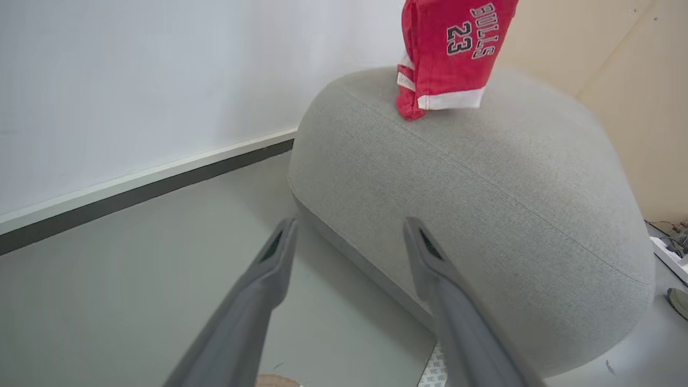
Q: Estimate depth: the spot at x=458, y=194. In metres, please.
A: 0.329 m from the camera.
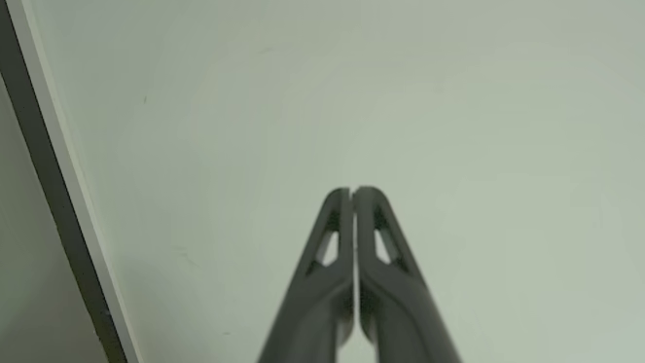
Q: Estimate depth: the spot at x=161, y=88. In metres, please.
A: 0.664 m from the camera.
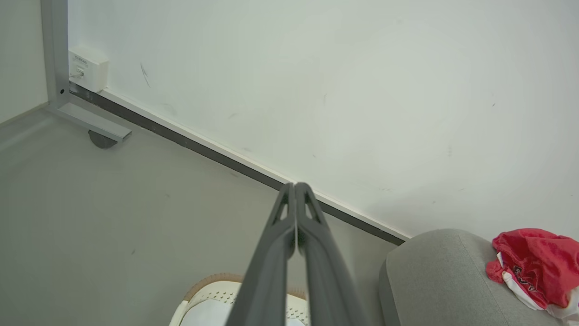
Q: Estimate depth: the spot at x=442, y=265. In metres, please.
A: 0.517 m from the camera.
